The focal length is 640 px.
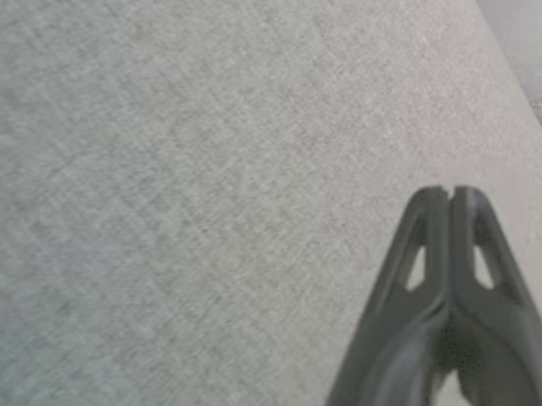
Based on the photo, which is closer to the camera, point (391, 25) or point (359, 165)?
point (359, 165)

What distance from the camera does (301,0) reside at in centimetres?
21.7

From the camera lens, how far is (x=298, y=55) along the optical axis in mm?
207

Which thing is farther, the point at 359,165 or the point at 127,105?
the point at 359,165

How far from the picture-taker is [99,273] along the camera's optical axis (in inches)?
5.75

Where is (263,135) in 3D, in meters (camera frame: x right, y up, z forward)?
(-0.002, 0.019, 0.186)

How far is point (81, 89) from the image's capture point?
0.505 ft

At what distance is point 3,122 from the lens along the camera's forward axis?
0.14 m

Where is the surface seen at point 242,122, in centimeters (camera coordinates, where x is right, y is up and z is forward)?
(-0.7, 2.3, 18.3)

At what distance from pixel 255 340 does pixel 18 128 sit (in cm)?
7.1

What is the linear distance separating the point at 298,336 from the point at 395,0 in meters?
0.16

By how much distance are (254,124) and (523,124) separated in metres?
0.23

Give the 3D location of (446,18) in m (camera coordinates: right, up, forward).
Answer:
(0.087, 0.095, 0.314)

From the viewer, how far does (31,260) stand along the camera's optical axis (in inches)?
5.46

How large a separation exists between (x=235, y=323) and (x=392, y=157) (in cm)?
9.4

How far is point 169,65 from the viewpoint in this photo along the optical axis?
0.17 meters

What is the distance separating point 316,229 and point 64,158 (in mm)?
72

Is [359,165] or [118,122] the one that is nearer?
[118,122]

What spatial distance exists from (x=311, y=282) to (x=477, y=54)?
207 millimetres

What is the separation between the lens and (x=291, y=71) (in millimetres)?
203

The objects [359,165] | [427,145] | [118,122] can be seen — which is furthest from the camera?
[427,145]

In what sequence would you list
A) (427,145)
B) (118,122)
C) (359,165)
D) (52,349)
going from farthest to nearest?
(427,145), (359,165), (118,122), (52,349)

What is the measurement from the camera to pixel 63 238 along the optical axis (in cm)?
14.3
